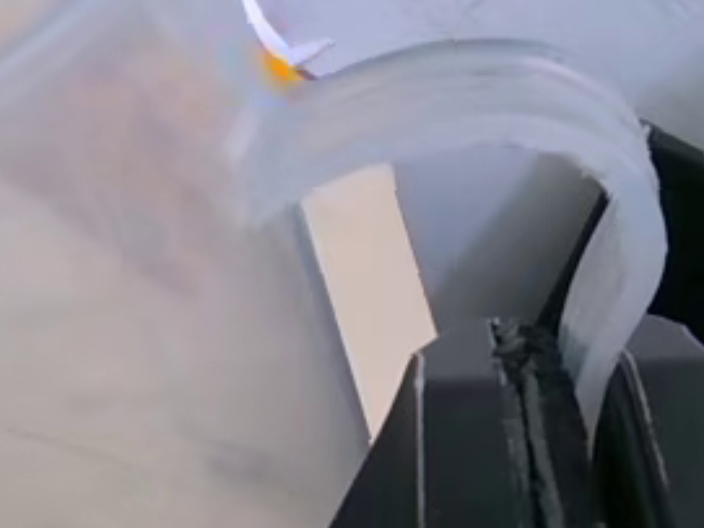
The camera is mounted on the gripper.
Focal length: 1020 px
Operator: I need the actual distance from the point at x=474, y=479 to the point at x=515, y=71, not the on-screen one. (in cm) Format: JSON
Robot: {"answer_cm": 2.4}
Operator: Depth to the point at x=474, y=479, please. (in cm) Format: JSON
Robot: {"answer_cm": 6.0}
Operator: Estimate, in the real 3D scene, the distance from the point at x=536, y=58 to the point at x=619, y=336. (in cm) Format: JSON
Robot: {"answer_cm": 1.8}
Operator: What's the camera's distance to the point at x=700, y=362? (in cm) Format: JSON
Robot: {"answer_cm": 6.6}
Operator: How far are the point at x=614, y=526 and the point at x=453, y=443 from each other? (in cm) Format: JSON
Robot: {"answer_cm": 2.2}
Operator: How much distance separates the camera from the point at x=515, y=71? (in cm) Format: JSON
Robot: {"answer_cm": 6.2}
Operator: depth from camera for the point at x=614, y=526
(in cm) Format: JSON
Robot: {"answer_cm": 7.4}
